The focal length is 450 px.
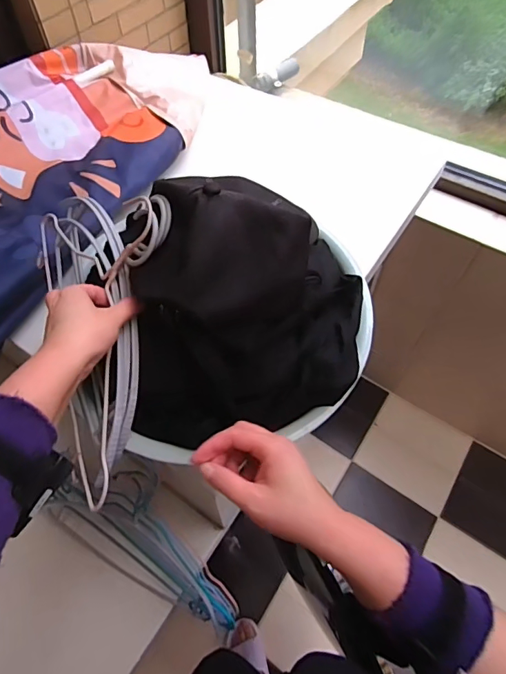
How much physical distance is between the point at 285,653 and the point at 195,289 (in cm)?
128.7

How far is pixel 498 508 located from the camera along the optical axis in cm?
143.4

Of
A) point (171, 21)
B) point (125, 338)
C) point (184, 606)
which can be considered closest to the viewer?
point (125, 338)

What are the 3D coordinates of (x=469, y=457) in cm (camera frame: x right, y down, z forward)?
(69.7, 38.5, 150.0)

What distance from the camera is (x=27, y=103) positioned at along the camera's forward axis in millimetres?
781

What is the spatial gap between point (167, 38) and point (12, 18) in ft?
1.312

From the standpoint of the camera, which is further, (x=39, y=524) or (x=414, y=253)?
(x=414, y=253)

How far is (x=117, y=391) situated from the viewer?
43.8cm

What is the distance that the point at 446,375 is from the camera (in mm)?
1445

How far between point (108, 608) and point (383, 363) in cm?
110.6

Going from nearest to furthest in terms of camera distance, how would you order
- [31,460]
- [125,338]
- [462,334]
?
[31,460], [125,338], [462,334]

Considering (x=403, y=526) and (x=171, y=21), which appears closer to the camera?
(x=171, y=21)

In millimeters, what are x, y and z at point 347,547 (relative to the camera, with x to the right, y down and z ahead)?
(75, 167, 371)

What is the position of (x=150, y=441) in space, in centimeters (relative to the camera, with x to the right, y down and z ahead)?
(-10.7, 10.7, 46.4)

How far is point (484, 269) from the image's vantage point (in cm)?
104.8

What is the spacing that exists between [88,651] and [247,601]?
704 millimetres

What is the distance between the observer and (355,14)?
5.803ft

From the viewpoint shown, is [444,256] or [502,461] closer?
[444,256]

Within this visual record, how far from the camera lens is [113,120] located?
0.853 m

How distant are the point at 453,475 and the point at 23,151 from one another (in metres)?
1.488

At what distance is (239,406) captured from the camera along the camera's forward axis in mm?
447

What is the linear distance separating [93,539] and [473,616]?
62.3cm

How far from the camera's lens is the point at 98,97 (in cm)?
85.2
